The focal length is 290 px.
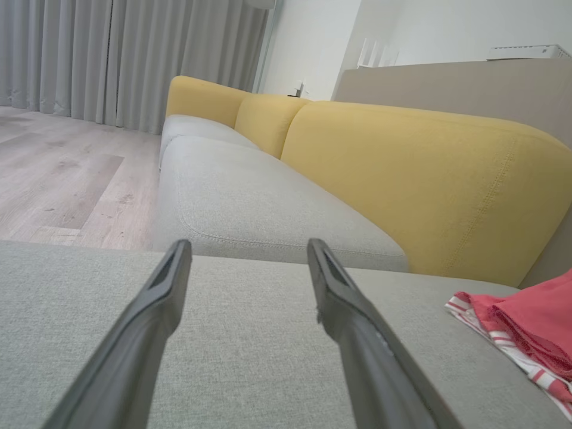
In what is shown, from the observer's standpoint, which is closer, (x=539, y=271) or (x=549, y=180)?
(x=549, y=180)

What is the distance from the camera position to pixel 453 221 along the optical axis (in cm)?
70.1

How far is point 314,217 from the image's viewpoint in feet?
2.20

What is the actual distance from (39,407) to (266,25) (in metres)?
3.89

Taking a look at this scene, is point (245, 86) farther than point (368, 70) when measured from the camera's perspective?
Yes

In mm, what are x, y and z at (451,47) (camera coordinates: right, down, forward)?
(759, -770, 1446)

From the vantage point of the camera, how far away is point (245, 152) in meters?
1.27

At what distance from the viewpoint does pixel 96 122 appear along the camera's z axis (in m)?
2.94

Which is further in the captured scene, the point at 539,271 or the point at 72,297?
the point at 539,271

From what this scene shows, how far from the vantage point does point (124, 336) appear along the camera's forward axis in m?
0.06

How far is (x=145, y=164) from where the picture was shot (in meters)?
2.00

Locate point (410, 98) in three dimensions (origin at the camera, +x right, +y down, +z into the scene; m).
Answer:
(0.511, -0.482, 1.294)

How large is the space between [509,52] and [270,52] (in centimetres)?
251.8

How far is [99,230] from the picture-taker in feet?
3.30

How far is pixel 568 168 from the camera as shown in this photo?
26.34 inches

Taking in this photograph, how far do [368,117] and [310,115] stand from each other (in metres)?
0.42

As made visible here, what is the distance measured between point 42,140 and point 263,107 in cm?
156.9
